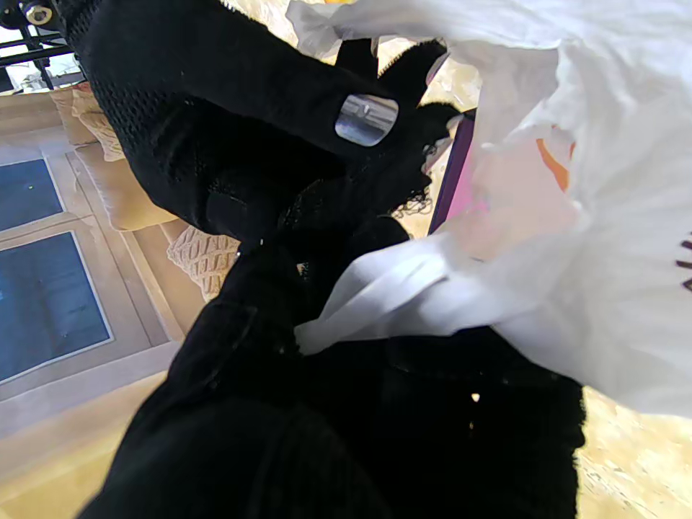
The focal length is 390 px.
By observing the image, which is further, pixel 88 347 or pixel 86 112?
pixel 86 112

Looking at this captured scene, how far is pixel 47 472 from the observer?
34.7cm

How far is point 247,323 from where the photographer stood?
86mm

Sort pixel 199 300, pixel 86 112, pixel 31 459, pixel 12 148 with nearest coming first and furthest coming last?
pixel 31 459 → pixel 199 300 → pixel 12 148 → pixel 86 112

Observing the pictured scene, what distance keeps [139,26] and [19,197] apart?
743 millimetres

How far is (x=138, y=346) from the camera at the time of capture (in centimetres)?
46.3

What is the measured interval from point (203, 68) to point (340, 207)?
0.057 meters

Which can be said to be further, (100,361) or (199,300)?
(199,300)

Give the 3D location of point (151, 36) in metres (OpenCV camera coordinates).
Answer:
(-0.058, -0.066, 0.111)

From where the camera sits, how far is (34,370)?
41.2 centimetres

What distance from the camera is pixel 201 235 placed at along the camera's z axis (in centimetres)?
62.5

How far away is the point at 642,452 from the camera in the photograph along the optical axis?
304 millimetres

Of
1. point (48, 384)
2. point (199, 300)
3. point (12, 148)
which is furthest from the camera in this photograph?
point (12, 148)

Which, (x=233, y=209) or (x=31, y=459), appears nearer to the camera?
(x=233, y=209)

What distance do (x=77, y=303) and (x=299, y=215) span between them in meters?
0.499

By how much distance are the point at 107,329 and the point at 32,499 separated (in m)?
0.192

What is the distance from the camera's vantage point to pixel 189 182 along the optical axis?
13.3cm

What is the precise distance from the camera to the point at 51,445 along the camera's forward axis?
1.188ft

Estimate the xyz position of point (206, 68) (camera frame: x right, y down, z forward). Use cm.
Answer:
(-4.0, -5.5, 11.0)

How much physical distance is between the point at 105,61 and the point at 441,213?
0.707 feet

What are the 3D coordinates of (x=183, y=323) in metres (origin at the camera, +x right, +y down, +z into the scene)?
(-0.216, 0.084, 0.500)

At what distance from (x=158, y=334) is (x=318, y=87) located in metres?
0.462

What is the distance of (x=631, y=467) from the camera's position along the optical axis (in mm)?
316
